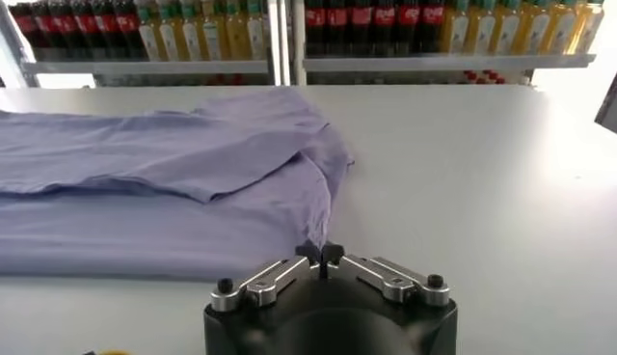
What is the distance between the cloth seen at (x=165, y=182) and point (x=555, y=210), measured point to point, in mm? 355 millimeters or so.
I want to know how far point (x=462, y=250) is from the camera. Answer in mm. It's 243 millimeters away.
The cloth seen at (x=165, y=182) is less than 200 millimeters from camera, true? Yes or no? no
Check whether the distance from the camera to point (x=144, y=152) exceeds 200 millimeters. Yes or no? yes
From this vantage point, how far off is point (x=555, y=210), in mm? It's about 276 millimeters away.
